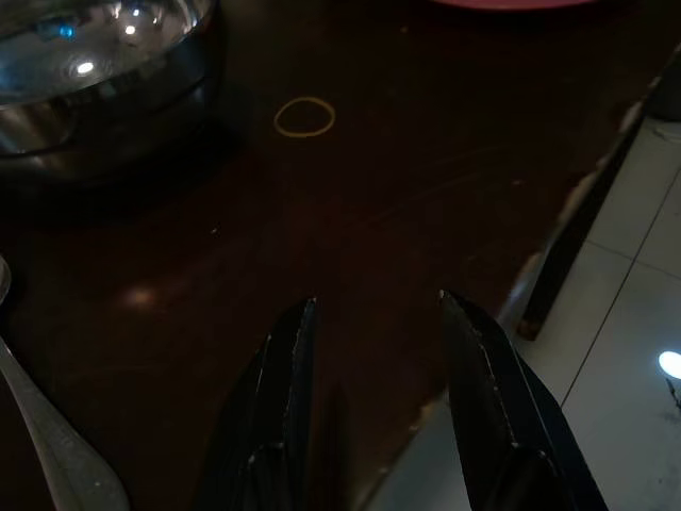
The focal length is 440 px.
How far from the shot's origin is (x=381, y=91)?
0.270 m

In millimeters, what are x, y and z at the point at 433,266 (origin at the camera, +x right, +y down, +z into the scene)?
(36, 5, 175)

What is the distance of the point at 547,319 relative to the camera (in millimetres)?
864

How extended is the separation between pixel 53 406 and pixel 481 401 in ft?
0.538

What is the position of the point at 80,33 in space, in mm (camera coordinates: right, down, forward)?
(-152, -127, 251)

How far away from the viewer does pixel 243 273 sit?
7.80 inches

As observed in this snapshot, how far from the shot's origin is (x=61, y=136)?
0.609ft

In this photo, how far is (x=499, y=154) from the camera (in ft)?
0.750

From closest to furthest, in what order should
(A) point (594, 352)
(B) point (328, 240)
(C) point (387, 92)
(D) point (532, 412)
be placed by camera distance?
(D) point (532, 412)
(B) point (328, 240)
(C) point (387, 92)
(A) point (594, 352)

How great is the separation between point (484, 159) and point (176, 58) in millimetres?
155

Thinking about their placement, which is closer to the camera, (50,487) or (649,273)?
(50,487)

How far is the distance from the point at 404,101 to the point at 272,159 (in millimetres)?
88

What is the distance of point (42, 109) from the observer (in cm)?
17.2

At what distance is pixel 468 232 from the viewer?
201 millimetres

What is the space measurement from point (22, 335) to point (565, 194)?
255 mm

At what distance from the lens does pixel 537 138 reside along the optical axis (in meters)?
0.233

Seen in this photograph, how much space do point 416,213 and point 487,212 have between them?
0.033 meters

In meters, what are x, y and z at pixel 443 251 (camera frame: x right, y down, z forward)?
(0.040, -0.001, 0.180)

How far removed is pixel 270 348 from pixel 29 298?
17.8cm

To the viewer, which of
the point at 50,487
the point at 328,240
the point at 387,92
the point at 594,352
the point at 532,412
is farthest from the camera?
the point at 594,352

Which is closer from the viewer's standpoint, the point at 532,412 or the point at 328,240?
the point at 532,412

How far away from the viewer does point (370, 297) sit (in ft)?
0.540
